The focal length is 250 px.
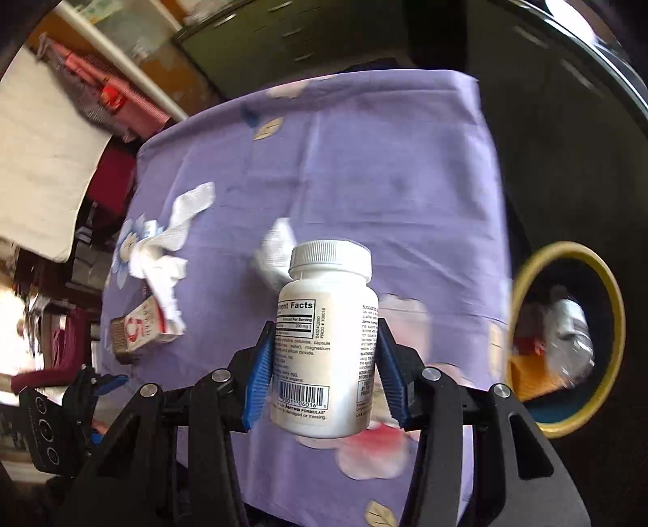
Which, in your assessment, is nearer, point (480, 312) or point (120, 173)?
point (480, 312)

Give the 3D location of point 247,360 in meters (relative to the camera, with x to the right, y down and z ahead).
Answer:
(-0.028, 0.034, 0.086)

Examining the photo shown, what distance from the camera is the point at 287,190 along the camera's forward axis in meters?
0.26

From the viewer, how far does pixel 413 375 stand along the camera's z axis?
7.6 centimetres

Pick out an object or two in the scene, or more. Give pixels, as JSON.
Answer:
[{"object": "bin", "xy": [607, 291]}]

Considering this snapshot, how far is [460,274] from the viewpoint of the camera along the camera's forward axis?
182 mm

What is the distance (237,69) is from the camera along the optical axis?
3.995 feet

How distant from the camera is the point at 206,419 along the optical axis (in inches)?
2.15

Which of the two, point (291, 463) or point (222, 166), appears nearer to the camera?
point (291, 463)

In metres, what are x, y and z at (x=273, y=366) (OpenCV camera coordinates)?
(-0.020, 0.040, 0.095)

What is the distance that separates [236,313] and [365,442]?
172mm

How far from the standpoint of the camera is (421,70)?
221 mm

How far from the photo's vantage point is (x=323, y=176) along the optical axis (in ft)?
0.81

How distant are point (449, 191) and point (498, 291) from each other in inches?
3.94

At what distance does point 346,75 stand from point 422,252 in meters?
0.25

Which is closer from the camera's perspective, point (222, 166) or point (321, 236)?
point (321, 236)

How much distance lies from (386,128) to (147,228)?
0.33 m

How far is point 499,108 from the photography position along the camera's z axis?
20.4 centimetres
